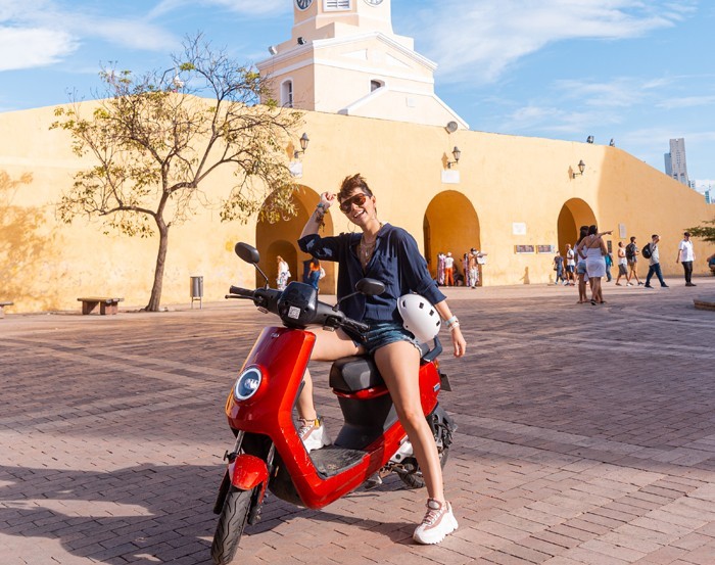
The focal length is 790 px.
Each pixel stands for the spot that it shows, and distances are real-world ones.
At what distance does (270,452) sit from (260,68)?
39423 millimetres

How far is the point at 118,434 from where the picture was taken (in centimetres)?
573

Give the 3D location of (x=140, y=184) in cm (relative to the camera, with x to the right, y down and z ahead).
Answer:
(-560, -253, 2033)

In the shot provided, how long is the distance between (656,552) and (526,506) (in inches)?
29.9

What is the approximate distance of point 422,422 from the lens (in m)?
3.62

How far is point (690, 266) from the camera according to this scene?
23.9 m

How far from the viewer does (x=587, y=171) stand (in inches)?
1378

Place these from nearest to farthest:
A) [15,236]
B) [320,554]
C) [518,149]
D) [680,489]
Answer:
[320,554] < [680,489] < [15,236] < [518,149]

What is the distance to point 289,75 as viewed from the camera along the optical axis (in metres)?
38.5

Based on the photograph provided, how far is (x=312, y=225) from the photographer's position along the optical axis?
416 cm

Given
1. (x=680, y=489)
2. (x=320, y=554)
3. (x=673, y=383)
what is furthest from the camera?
(x=673, y=383)

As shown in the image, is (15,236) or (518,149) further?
(518,149)

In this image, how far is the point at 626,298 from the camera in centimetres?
1903

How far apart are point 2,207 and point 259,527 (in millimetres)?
19650

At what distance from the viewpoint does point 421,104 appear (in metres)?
38.0

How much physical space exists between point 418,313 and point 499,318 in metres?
11.3

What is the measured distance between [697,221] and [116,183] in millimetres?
29150

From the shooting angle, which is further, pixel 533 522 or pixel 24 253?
pixel 24 253

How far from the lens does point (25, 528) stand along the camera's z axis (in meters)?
3.76

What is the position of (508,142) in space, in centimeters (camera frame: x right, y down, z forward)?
(618, -574, 3234)

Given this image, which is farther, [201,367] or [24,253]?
[24,253]

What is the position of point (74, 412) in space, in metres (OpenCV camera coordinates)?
(-2.38, 1.09, 6.62)

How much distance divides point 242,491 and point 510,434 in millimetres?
2657
